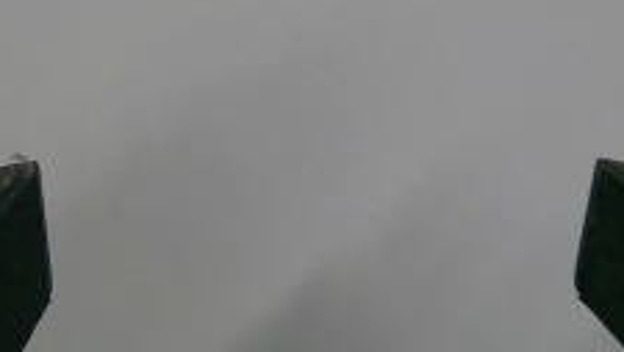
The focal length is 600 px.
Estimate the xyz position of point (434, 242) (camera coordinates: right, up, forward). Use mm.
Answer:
(30, -17, 157)

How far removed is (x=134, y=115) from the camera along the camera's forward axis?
0.618 ft

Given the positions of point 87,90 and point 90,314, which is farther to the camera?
point 87,90

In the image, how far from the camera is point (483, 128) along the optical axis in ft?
0.570

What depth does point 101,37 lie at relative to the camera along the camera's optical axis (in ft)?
0.686

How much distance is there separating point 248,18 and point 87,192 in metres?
0.081

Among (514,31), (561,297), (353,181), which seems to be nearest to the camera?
(561,297)

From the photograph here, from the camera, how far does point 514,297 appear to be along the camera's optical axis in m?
0.148

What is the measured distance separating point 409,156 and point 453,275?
36 millimetres

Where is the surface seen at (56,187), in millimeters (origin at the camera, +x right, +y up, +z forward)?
(-78, -3, 177)

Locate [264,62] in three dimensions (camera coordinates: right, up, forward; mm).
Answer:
(-16, 37, 195)

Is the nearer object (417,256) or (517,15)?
(417,256)

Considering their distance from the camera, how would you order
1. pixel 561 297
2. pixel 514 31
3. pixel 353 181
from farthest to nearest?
pixel 514 31 → pixel 353 181 → pixel 561 297

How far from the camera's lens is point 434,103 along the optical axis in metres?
0.179

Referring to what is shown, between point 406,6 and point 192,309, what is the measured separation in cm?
11.9

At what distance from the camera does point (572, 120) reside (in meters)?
0.172

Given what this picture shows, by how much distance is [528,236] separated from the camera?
0.511 feet

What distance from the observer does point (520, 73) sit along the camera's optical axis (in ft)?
0.599

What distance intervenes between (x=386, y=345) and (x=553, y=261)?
4.5 centimetres

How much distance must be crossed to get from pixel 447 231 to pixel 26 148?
13.1 centimetres

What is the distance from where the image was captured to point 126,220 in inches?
6.63

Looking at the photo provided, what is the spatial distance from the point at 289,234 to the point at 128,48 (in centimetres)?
9.4
